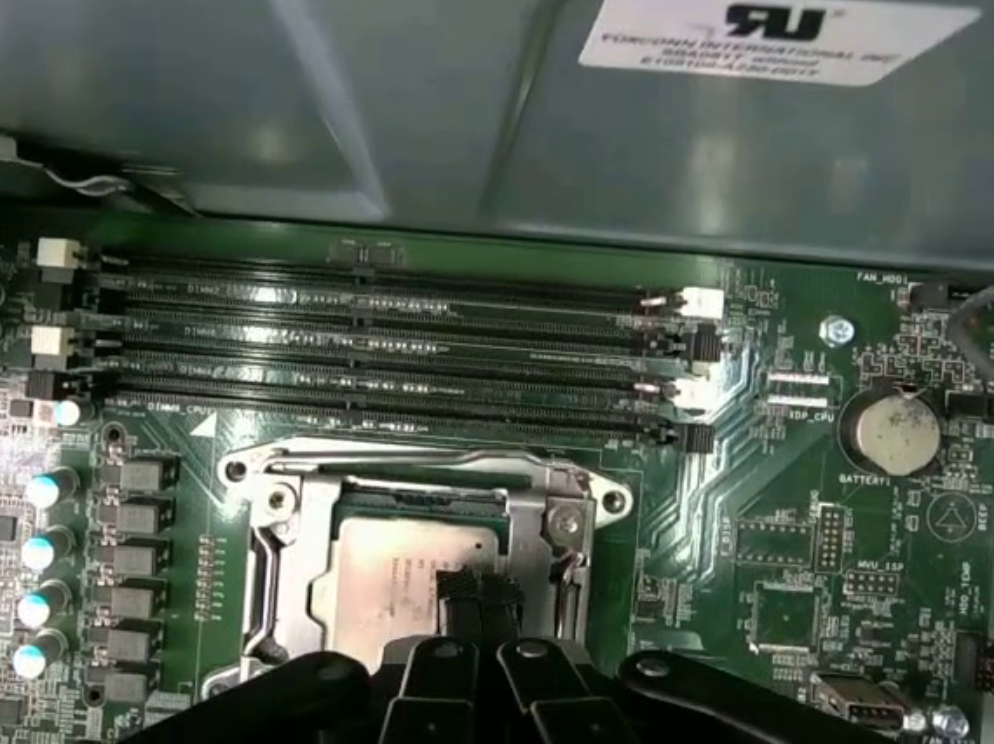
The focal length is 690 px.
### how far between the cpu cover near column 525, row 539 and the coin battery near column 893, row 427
approx. 9.2 centimetres

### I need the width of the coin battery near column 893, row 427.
approx. 2.0 centimetres

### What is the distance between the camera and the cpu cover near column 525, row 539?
approx. 16.3 centimetres

